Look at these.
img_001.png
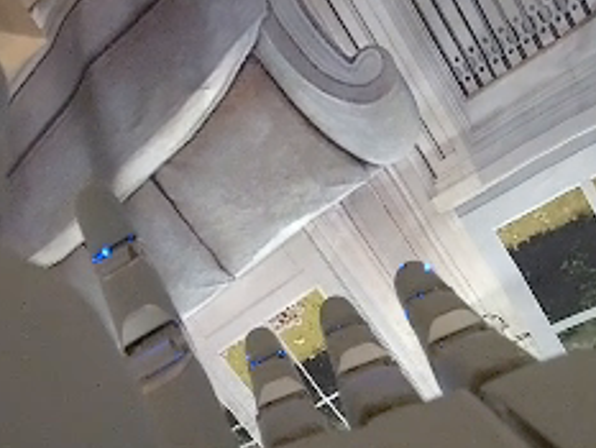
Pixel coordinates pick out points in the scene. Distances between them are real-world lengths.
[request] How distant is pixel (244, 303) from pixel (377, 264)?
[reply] About 6.3 inches.
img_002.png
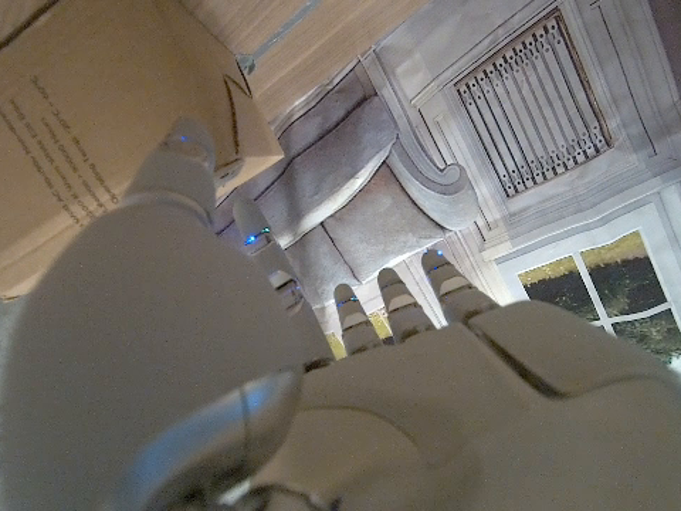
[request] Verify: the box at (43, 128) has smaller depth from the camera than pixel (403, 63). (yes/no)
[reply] yes
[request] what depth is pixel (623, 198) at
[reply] I'd say 19.3 inches.
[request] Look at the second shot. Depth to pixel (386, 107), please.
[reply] It's 21.1 inches away.
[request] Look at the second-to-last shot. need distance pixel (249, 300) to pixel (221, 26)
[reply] Around 11.2 inches, point to point.
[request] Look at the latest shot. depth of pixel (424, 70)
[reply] Estimated at 19.8 inches.
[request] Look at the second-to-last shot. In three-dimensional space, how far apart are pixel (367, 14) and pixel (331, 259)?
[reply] It comes to 9.4 inches.
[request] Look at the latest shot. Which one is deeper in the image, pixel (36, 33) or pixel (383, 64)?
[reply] It's pixel (383, 64).
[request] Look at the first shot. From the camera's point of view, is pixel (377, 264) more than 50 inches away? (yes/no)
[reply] no
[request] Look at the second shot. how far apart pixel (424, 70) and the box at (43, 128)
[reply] Looks like 19.4 inches.
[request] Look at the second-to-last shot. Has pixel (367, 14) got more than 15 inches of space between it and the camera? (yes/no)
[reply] yes
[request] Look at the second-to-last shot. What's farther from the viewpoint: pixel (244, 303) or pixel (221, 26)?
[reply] That would be pixel (244, 303).
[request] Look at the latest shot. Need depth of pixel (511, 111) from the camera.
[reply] The depth is 19.3 inches.
